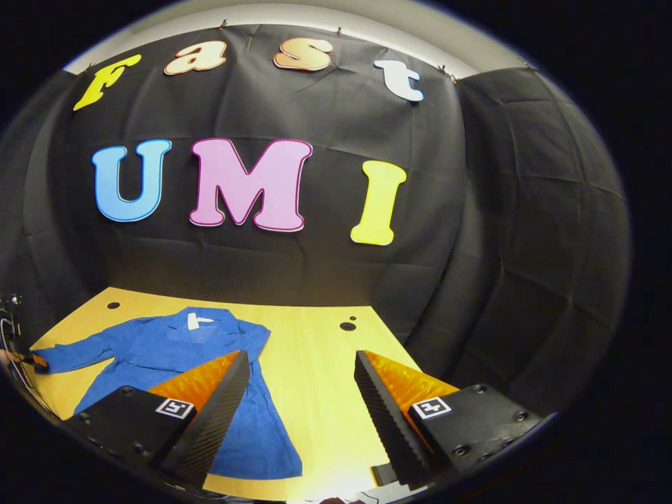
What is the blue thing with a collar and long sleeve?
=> A shirt or dress
How much distance separates the camera from the spot at pixel (148,318)? Tell me briefly.
=> That's 50.6 cm.
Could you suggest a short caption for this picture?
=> Gripper facing a garment and colorful letters
What's the camera's distance to the spot at pixel (405,157)? Tell me briefly.
=> Looks like 74.6 cm.
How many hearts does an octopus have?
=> An octopus has three hearts.
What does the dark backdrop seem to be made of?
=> It seems to be made of black fabric.
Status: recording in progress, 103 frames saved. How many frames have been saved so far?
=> 103 frames
please estimate depth for the spot at pixel (430,147)
Tell me briefly.
=> The camera is 76.7 cm from the spot at pixel (430,147).
What's the depth of the blue garment seen at (185,349) in this frame? Tell me briefly.
=> It's 44.3 cm away.
